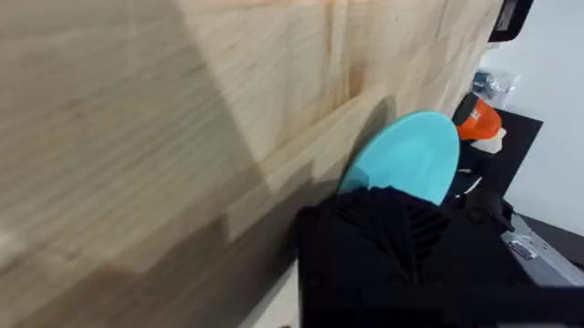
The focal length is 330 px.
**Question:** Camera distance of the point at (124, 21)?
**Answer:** 5 centimeters or so.

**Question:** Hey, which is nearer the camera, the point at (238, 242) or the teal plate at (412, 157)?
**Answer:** That's the point at (238, 242).

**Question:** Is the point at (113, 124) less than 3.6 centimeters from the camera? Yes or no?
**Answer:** no

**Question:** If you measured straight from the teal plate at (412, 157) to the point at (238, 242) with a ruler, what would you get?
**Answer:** Somewhere around 14 centimeters.

